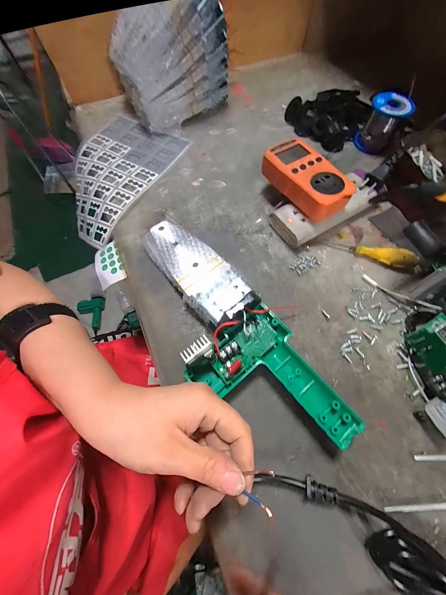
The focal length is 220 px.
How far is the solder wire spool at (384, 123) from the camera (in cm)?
37.8
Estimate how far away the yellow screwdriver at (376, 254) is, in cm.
30.7
